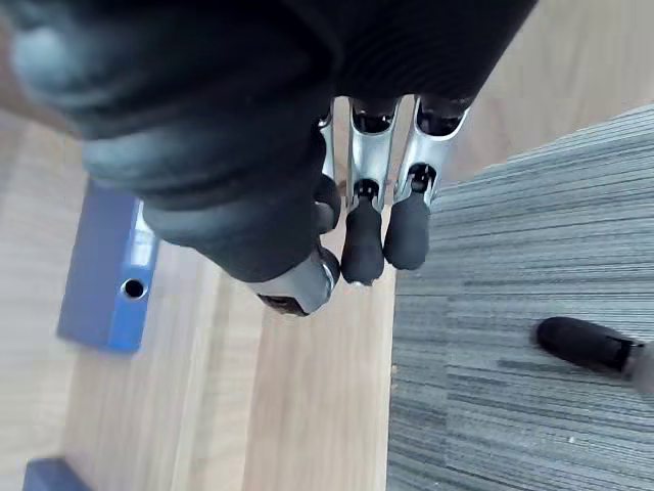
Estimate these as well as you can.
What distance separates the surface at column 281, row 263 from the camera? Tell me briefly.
3.0 inches from the camera.
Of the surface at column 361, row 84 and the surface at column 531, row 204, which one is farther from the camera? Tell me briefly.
The surface at column 531, row 204 is farther.
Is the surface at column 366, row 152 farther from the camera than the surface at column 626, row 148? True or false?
false
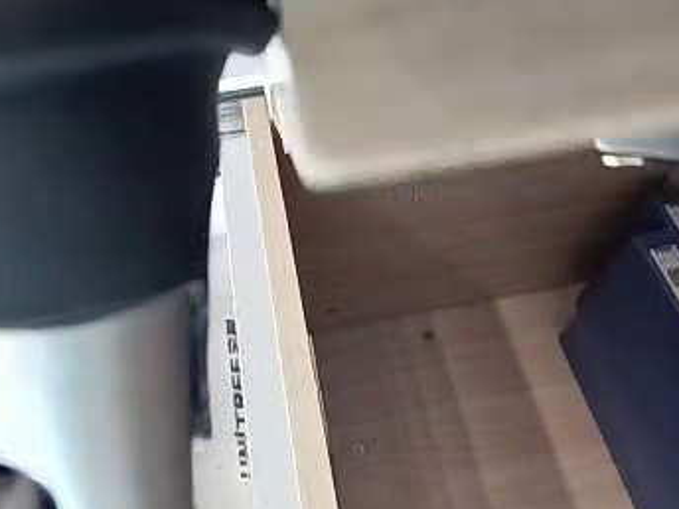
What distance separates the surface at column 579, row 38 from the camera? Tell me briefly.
2.9 inches from the camera.
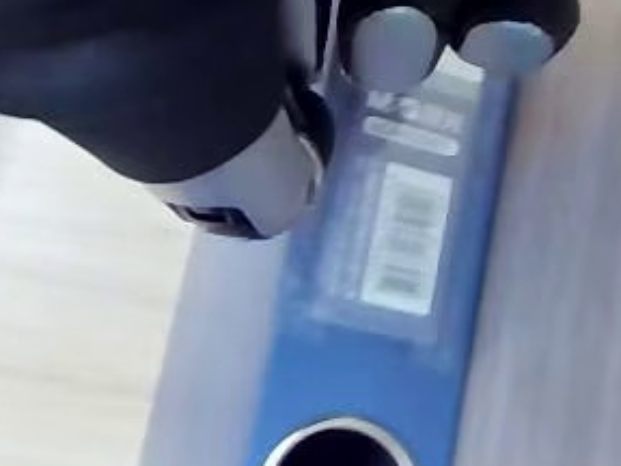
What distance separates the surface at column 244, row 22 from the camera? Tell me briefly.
2.3 inches from the camera.
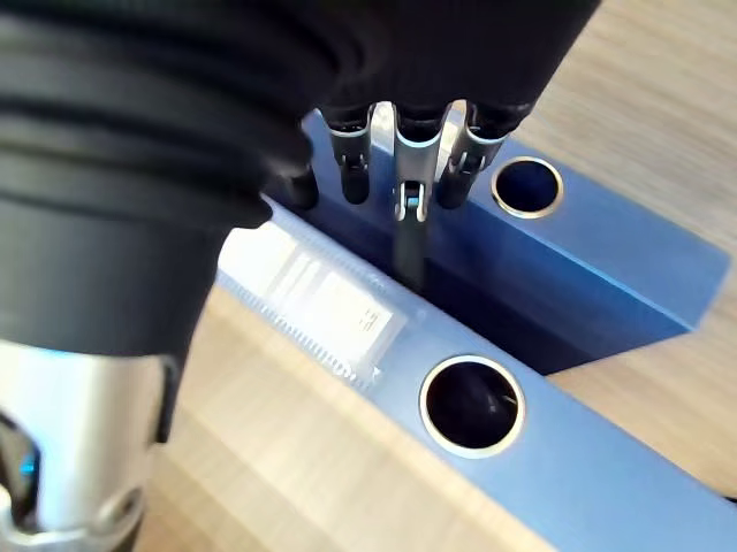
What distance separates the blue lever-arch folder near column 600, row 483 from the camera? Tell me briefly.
4.9 inches from the camera.
